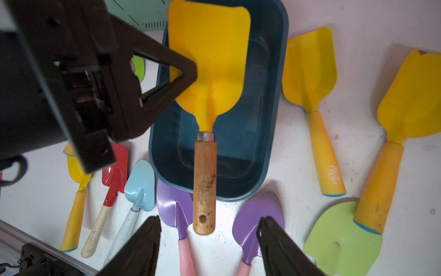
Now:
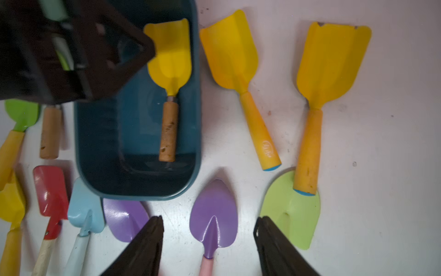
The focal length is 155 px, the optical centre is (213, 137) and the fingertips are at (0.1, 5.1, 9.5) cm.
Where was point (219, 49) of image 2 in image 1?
[294, 64]
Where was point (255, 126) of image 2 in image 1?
[320, 148]
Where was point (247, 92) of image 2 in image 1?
[316, 112]
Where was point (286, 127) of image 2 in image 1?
[353, 155]
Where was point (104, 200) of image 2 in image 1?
[158, 184]
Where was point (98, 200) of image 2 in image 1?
[153, 183]
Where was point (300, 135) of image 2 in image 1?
[368, 167]
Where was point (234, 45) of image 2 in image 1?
[310, 62]
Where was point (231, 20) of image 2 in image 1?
[313, 37]
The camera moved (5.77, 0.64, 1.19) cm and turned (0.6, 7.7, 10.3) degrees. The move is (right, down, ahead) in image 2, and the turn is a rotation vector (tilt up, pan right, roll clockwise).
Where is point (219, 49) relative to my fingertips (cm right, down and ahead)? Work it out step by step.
Match in image 1: (294, 64)
Lens distortion: small
Corrected for the turn = (294, 64) rotated by (-0.6, -7.7, -10.3) degrees = (256, 59)
Parallax in x = 256 - 219 = 37 px
Pixels from centre = 256 - 213 = 43 px
Depth = (focal length * move right - pixels from centre * move ahead) / parallax = (155 * 5.77 - 43 * 1.19) / 37 = (894.35 - 51.17) / 37 = 843.18 / 37 = 22.8 cm
Right of the camera ~ 0.9 cm
Down from the camera ~ -12.1 cm
Offset = (right, down, depth) - fingertips = (0.9, -12.1, 22.8) - (0.1, 5.1, 9.5) = (0.8, -17.2, 13.3) cm
Between the fingers? no
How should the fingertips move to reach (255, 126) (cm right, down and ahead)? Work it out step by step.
Match in image 1: (320, 148)
Lens distortion: small
Corrected for the turn = (320, 148) rotated by (-0.6, -7.7, -10.3) degrees = (292, 133)
Parallax in x = 292 - 255 = 37 px
Pixels from centre = 292 - 213 = 79 px
Depth = (focal length * move right - pixels from centre * move ahead) / parallax = (155 * 5.77 - 79 * 1.19) / 37 = (894.35 - 94.01) / 37 = 800.34 / 37 = 21.6 cm
Right of the camera = (x - centre x) * depth / focal length = (255 - 213) * 21.6 / 155 = 5.9 cm
Down from the camera = (y - centre y) * depth / focal length = (126 - 137) * 21.6 / 155 = -1.5 cm
Offset = (right, down, depth) - fingertips = (5.9, -1.5, 21.6) - (0.1, 5.1, 9.5) = (5.8, -6.6, 12.1) cm
Between the fingers? no
